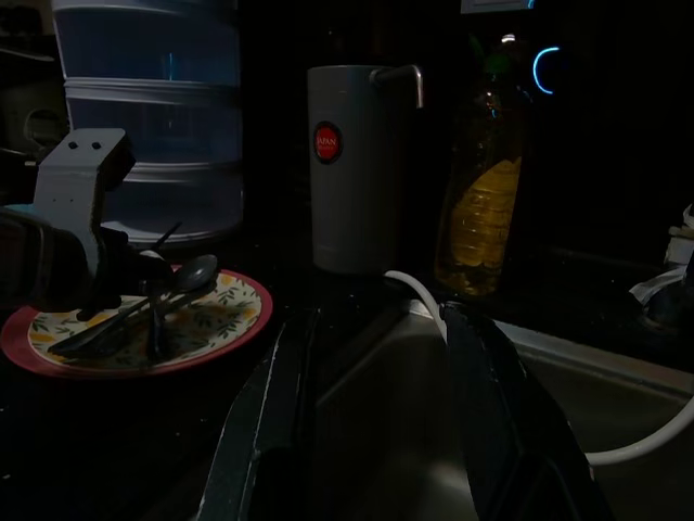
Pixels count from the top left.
1. What's the 3D distance point (402, 315) to point (85, 63)? Answer in cm.
54.0 cm.
2. Any idea how far point (656, 439) is from point (274, 432)? Answer in cm.
43.9 cm.
3. How far away from the viewer does point (202, 246) sit? Answer in cm.
60.5 cm.
4. Nearer to camera: point (656, 439), or point (35, 289)?
Point (35, 289).
5. How far apart are point (35, 289) and point (202, 246) in real space, point to point? Answer in cm.
35.4 cm.
6. Could you estimate how far point (402, 315) is from the camera? Answer in cm.
49.9 cm.
